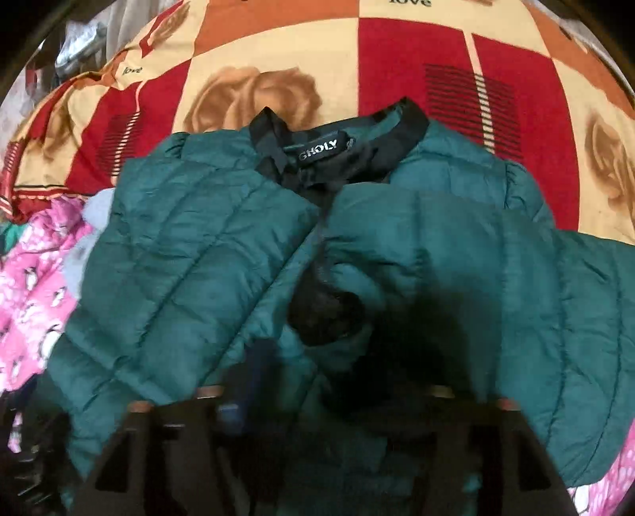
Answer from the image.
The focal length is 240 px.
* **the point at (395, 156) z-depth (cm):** 17.3
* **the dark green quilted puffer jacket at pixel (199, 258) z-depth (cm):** 14.0
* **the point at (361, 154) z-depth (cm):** 18.0
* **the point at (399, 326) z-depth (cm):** 10.7
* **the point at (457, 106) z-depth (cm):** 17.4
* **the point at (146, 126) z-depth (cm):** 27.0
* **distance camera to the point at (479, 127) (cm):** 17.4
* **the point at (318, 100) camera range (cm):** 20.7
